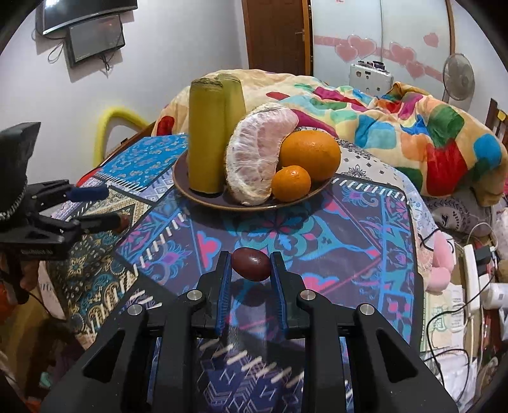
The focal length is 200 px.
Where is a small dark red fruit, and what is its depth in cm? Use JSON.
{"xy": [251, 264], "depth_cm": 11.1}
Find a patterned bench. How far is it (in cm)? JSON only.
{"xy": [365, 222], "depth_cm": 16.5}
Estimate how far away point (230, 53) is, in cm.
190.8
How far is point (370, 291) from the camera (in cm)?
11.9
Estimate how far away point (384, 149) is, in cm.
37.0
